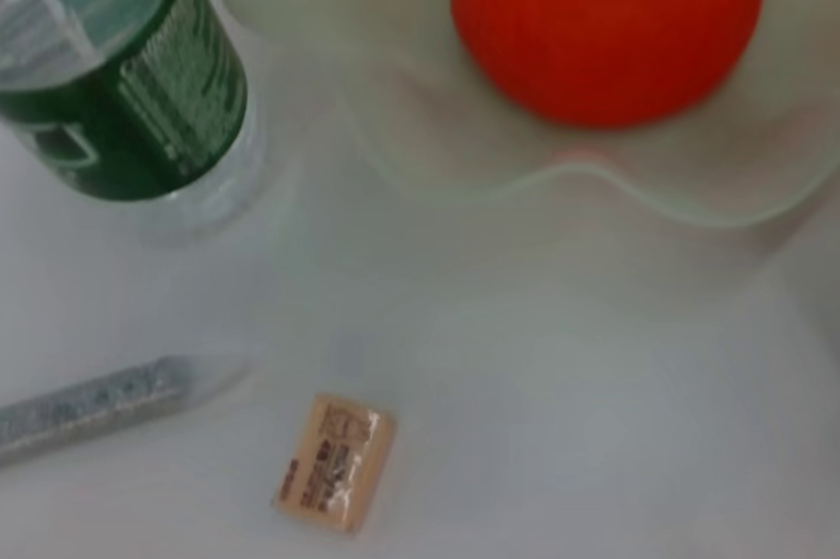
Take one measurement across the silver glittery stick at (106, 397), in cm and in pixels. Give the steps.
True size ≈ 1.6 cm
Edge pixels: (101, 377), (117, 431)
Apparent size = sqrt((117 - 101)^2 + (431 - 377)^2) = 56 px
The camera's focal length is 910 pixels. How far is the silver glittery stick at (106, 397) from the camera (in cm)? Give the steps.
Depth = focal length * true size / apparent size = 910 * 1.6 / 56 = 26.0 cm
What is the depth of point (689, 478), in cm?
23.8
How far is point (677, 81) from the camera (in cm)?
24.1
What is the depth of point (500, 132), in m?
0.270
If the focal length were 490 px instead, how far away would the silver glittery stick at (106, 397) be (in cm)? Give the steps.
Depth = focal length * true size / apparent size = 490 * 1.6 / 56 = 14.0 cm
